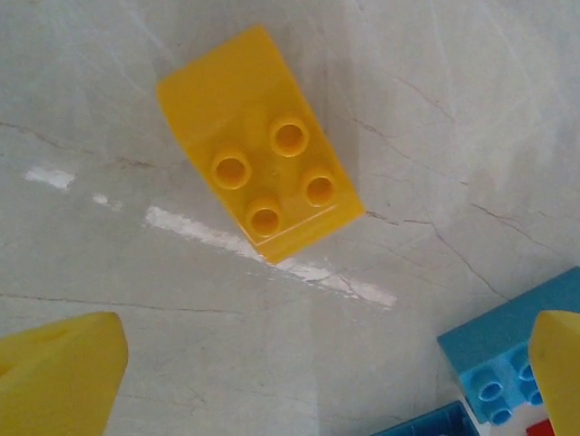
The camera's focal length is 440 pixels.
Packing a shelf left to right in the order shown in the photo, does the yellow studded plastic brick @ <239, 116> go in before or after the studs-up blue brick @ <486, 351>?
before
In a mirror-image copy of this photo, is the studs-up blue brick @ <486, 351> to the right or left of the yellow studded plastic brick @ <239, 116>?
left
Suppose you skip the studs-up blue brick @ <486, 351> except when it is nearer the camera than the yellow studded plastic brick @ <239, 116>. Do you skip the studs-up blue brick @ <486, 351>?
yes
